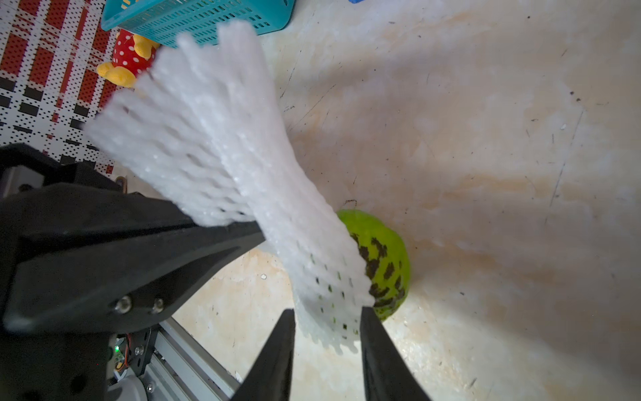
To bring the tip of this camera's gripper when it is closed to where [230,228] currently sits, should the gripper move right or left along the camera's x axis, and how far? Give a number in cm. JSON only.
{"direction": "left", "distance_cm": 4.2}

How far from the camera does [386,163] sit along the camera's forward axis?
0.645ft

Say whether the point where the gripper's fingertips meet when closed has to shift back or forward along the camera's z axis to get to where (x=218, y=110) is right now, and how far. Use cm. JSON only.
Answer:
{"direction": "back", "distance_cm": 3.5}

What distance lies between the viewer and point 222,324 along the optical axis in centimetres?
26.5

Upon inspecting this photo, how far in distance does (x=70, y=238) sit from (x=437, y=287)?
0.649 ft

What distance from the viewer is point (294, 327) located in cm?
9.5

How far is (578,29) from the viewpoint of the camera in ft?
0.479

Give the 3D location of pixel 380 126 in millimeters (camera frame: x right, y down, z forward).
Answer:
(53, -60, 205)

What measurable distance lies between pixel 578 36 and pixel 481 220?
0.127 metres

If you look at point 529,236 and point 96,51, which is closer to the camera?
point 529,236

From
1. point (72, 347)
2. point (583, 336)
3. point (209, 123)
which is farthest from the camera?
point (583, 336)

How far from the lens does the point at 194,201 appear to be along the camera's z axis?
8.0cm

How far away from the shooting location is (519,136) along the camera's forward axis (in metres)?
0.153

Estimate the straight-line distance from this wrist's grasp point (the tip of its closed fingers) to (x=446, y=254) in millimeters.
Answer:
113

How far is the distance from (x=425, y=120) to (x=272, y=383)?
19.1 centimetres

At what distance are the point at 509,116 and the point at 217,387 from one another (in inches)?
14.50

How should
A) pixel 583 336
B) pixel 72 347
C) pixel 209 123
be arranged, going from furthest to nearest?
pixel 583 336 → pixel 72 347 → pixel 209 123

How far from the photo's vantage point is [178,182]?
0.237 ft

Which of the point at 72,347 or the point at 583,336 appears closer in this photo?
the point at 72,347

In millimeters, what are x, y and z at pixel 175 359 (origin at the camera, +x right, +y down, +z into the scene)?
(-194, 199, 296)

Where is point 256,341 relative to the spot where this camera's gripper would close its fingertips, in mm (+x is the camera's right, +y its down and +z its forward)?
(-70, 91, 141)

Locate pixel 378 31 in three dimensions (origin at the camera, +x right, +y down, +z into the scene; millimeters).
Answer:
(55, -152, 222)

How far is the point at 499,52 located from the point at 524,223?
119 mm

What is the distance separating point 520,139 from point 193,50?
7.57 inches

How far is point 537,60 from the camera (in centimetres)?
15.4

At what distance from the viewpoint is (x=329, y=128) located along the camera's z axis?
23.3 centimetres
